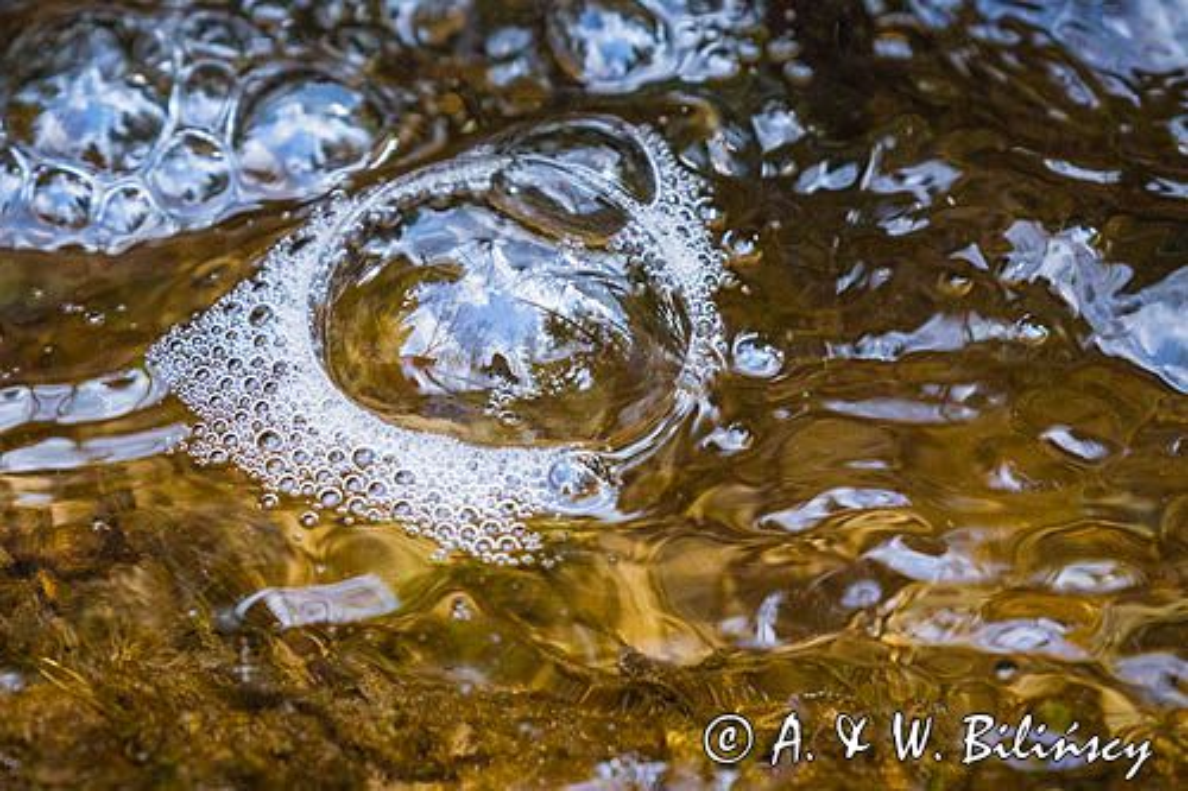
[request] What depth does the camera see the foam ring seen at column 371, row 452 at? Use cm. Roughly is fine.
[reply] 33
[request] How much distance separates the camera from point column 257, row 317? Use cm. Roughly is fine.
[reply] 34
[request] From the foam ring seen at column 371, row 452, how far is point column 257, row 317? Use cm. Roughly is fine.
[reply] 3
